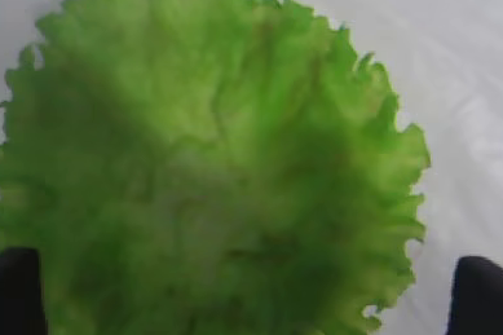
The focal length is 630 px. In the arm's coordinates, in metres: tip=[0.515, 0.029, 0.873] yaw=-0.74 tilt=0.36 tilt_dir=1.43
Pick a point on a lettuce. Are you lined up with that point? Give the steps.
Lettuce: at (204, 167)
Going straight down, the gripper lands at: (284, 241)
Offset right in the image ≈ -0.022 m
Offset up in the image ≈ 0.018 m
Image right, in the arm's axes = (cos(yaw), sin(yaw)) = (cos(-0.74), sin(-0.74)) = (0.738, -0.674)
Image up, in the arm's axes = (-sin(yaw), cos(yaw)) = (0.674, 0.738)
Move = offset right * image right + offset up * image up = -0.022 * (0.738, -0.674) + 0.018 * (0.674, 0.738) = (-0.004, 0.028) m
Goal = tip + move = (0.515, 0.029) + (-0.004, 0.028) = (0.511, 0.057) m
Length of the move = sqrt((-0.004)^2 + 0.028^2) = 0.028 m
Lined up (within 0.02 m)? 0.028 >= 0.02, so no
